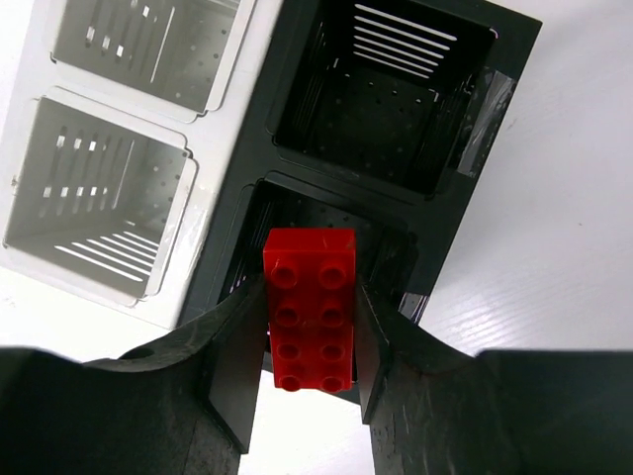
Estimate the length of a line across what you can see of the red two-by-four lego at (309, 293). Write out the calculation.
Real size ≈ 6.5 cm
Endpoints: (309, 228), (309, 389)
Apparent size = 389 - 228 = 161 px
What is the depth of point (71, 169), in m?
0.21
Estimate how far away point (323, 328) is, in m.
0.14
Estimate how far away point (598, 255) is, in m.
0.29
